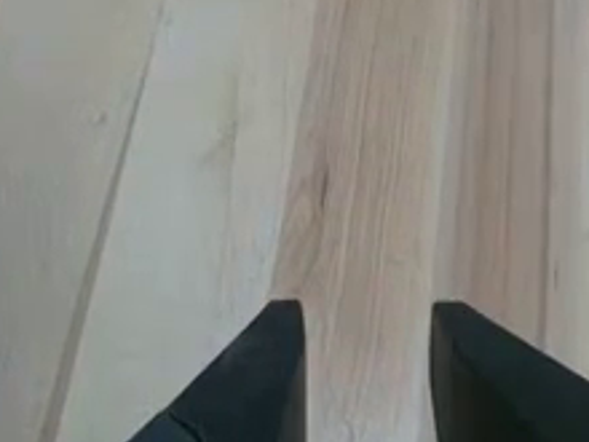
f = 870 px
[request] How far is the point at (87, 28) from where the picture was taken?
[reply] 23.1 centimetres
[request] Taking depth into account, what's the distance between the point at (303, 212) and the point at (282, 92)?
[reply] 3.5 centimetres
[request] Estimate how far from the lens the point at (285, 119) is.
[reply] 23.7 centimetres
